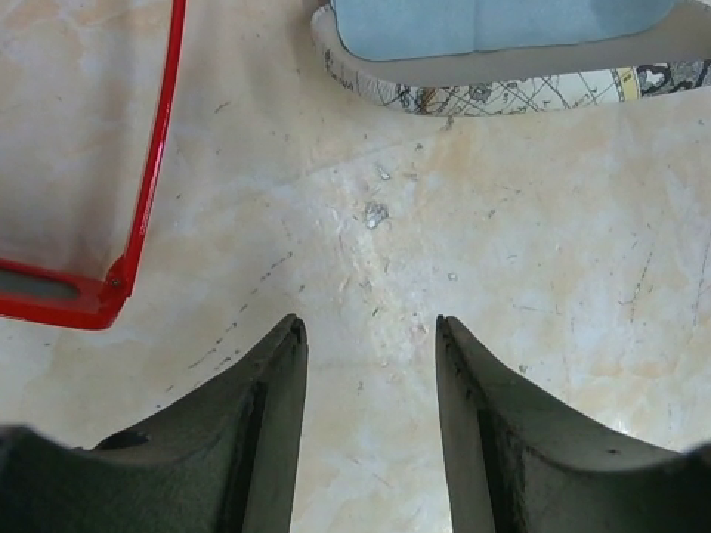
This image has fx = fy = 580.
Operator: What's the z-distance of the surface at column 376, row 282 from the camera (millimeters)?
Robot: 204mm
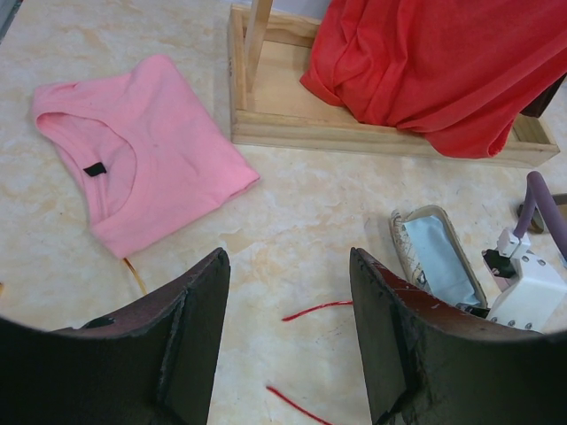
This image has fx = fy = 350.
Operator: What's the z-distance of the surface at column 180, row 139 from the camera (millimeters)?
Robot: 432mm
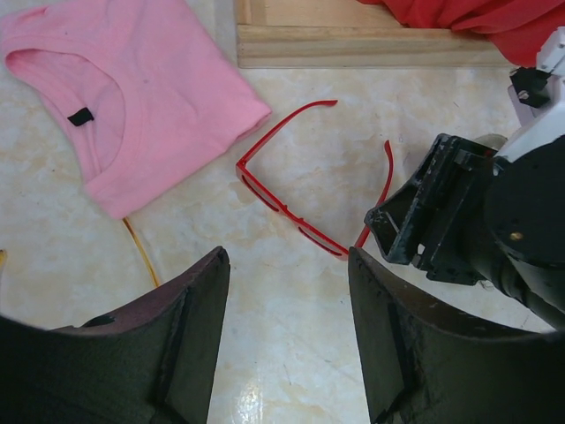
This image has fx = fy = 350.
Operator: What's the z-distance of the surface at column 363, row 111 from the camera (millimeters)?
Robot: 403mm
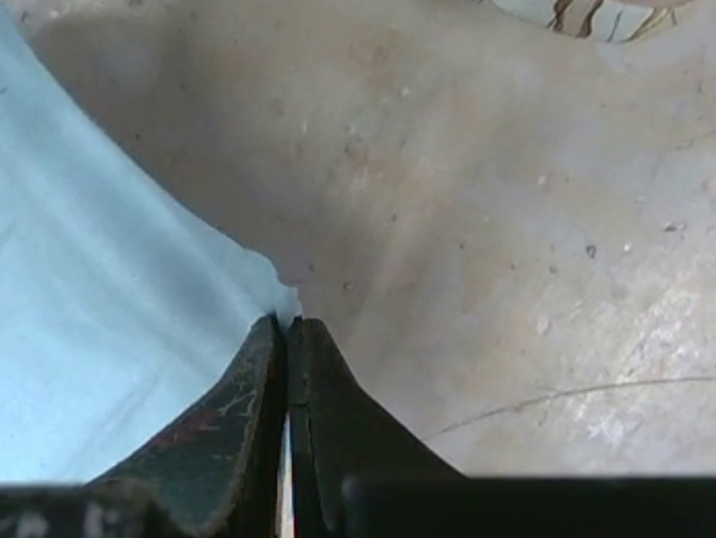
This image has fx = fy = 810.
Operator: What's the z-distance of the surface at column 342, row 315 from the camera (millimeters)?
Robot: 188mm
